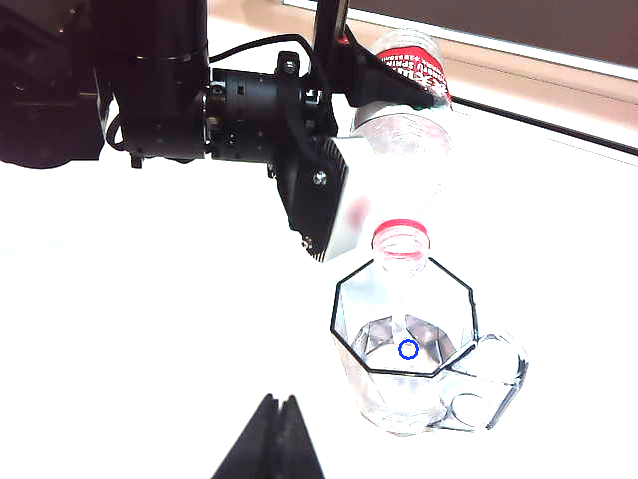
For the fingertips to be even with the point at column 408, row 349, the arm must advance 7 inches.
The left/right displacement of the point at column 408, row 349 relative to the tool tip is 3 inches right.
